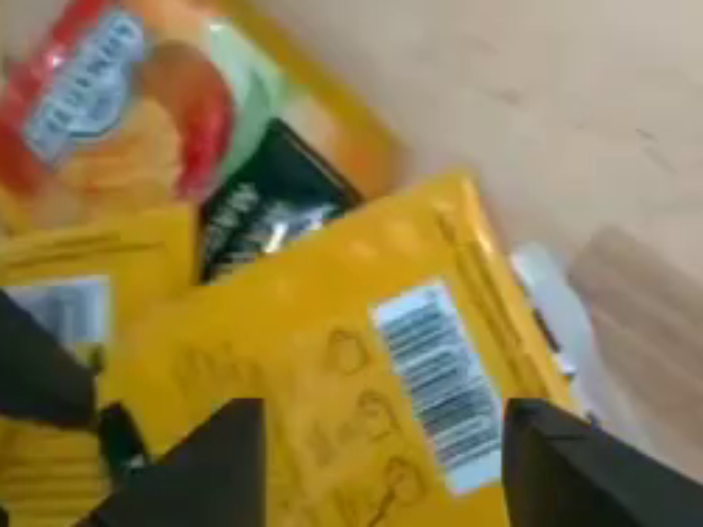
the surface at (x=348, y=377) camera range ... 14.0 cm
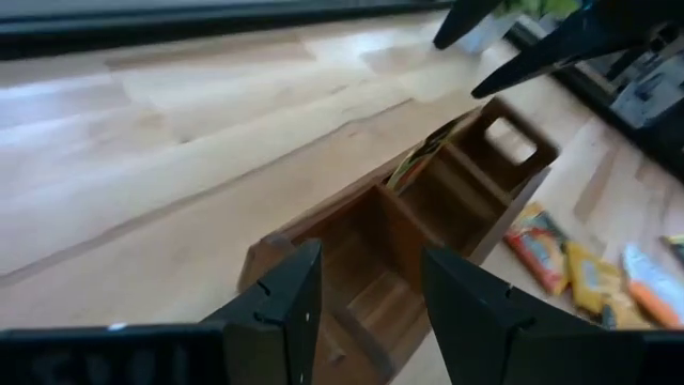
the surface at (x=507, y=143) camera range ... 37.4 cm
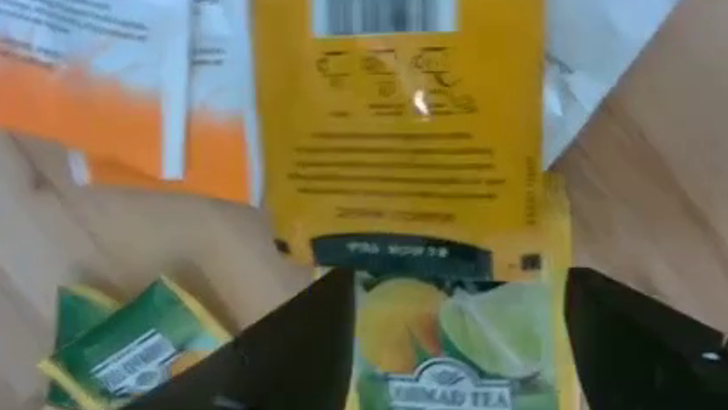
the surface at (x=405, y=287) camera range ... 14.0 cm
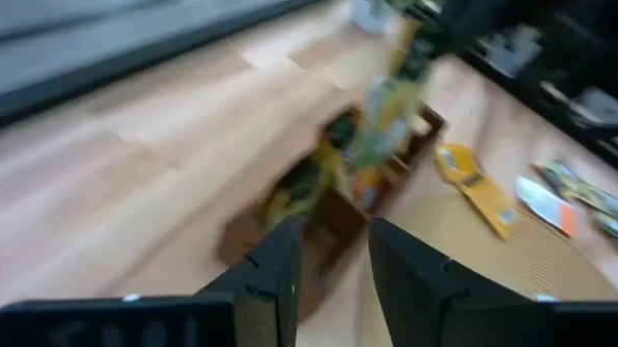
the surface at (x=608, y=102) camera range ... 82.3 cm
